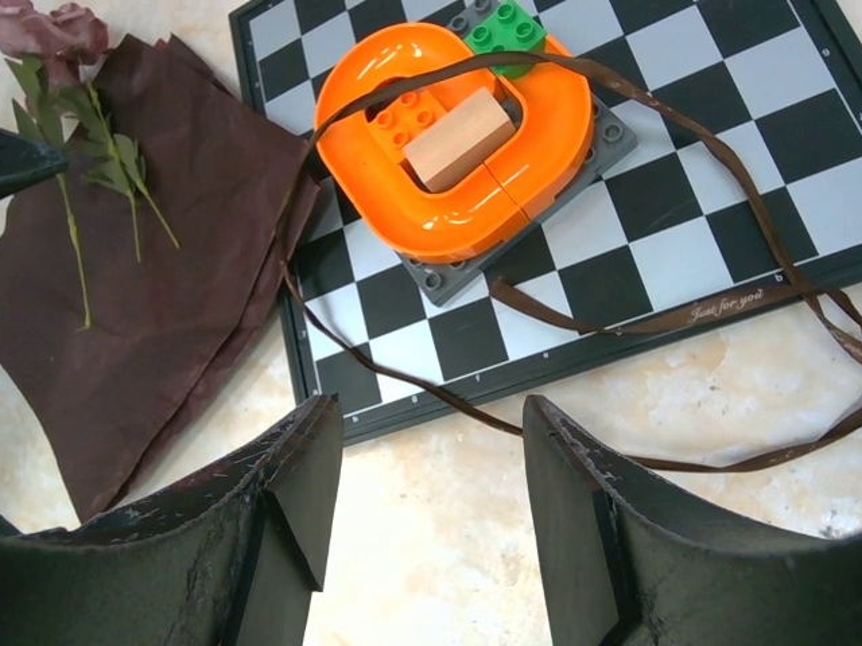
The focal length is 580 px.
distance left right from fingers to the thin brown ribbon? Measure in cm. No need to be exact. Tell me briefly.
Probably 12 centimeters right.
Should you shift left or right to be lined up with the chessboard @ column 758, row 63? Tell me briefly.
Right, as far as I can tell.
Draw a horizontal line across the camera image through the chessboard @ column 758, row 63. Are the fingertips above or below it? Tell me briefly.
The fingertips appear below the chessboard @ column 758, row 63 in the camera image.
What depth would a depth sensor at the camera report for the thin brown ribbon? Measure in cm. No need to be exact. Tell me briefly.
It's 25 centimeters away.
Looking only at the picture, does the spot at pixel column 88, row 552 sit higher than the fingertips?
No.
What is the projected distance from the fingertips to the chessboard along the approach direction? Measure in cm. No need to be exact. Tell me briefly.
The chessboard: 19 centimeters.
